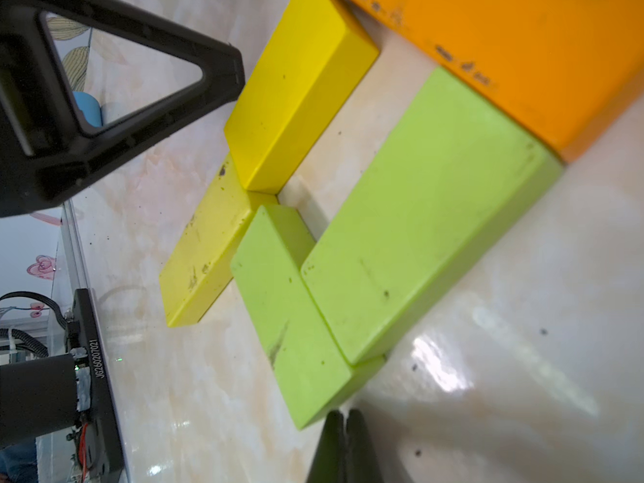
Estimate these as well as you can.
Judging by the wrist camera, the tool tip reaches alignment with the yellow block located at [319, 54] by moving up.
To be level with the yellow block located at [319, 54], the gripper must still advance 1.7 inches.
